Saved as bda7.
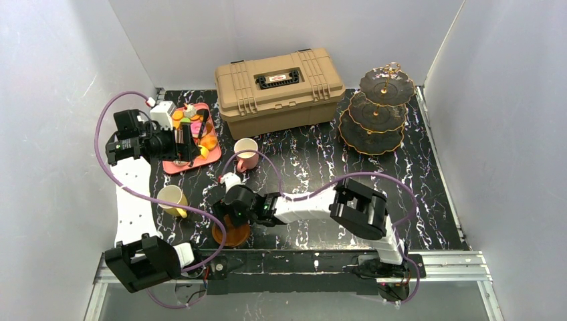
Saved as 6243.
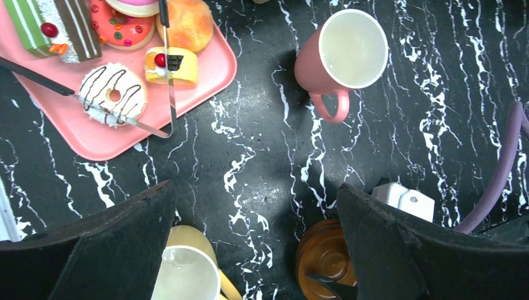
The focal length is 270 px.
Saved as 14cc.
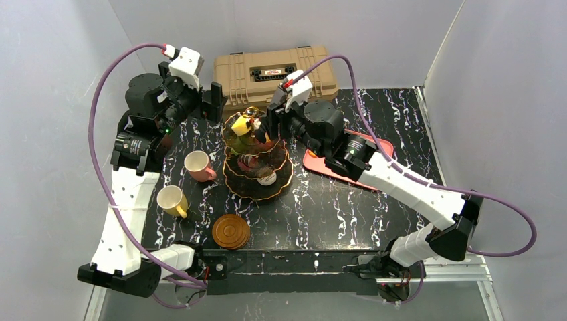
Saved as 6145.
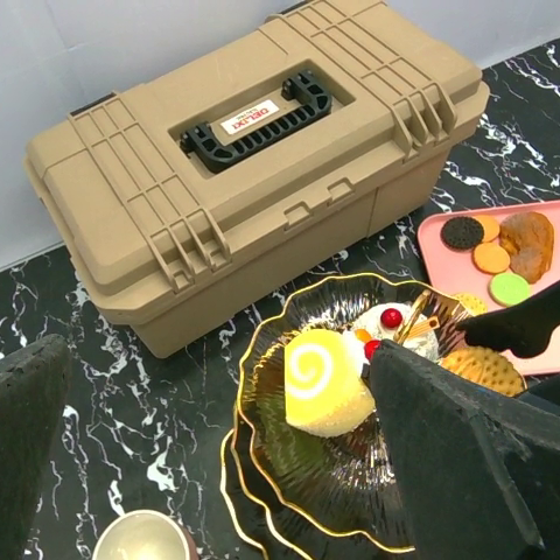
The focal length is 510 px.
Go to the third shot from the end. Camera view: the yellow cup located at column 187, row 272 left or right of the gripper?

left

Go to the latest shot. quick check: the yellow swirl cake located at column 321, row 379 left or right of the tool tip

right

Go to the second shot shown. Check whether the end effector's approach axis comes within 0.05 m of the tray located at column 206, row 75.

No

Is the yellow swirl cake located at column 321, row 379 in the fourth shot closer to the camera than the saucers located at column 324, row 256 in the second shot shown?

Yes

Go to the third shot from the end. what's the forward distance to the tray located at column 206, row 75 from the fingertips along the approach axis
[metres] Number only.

0.214

